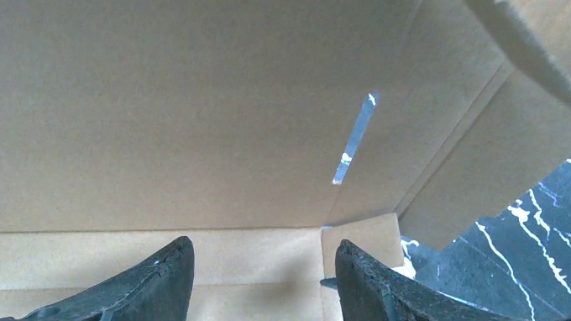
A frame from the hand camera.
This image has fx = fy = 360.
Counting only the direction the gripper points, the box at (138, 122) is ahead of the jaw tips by 0.013 m.
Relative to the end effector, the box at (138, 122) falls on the left.
